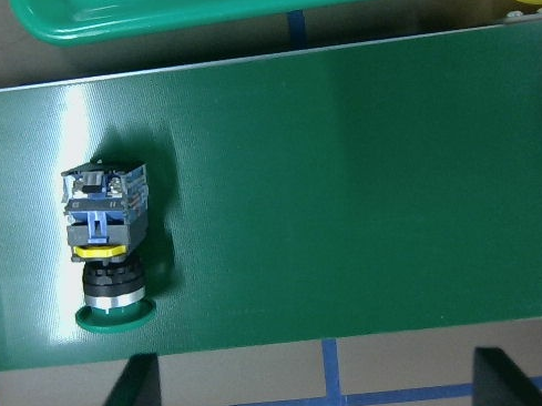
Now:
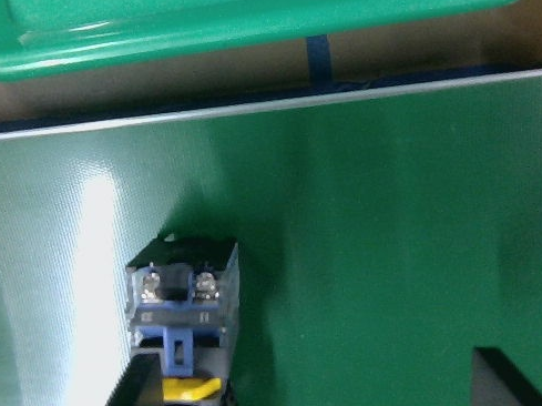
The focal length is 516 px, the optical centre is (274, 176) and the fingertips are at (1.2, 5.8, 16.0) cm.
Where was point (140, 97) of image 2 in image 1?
[160, 58]
